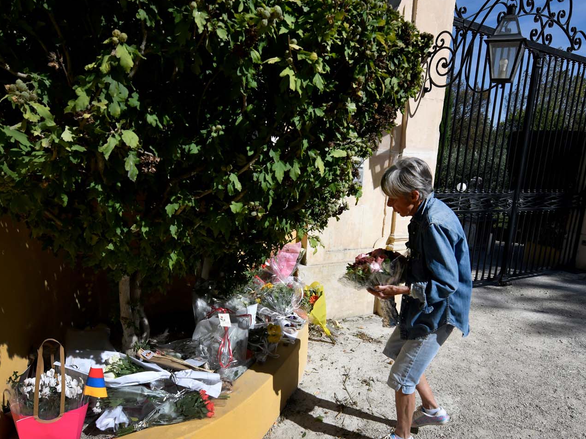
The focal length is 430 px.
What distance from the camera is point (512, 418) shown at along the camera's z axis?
114 inches

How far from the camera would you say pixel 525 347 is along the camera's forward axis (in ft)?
13.3

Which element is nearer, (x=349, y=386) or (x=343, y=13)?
(x=343, y=13)

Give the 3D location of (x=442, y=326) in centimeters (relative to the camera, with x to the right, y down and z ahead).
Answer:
(82, 58, 233)

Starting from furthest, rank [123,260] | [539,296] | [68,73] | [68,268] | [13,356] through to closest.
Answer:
[539,296]
[68,268]
[13,356]
[123,260]
[68,73]

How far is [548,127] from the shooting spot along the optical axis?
6.72m

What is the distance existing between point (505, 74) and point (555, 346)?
9.36ft

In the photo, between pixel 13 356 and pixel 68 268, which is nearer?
pixel 13 356

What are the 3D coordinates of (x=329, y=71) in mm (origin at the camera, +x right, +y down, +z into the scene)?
(167, -664, 1905)

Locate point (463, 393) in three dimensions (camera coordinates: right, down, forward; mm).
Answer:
(1273, 1297, 3202)

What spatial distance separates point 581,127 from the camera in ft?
21.3

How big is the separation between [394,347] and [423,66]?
2.69 metres

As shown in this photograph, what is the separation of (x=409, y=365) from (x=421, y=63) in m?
2.55

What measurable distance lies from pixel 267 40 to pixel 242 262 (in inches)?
62.5

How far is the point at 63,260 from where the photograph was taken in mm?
2751

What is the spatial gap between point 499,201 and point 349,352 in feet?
10.9

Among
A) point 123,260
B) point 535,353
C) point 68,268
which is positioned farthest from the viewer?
point 535,353

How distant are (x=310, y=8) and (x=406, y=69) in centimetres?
146

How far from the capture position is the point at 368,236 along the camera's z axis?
14.6 ft

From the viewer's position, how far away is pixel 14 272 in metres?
2.39

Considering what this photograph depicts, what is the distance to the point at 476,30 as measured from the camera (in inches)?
182

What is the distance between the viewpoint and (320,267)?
4227mm
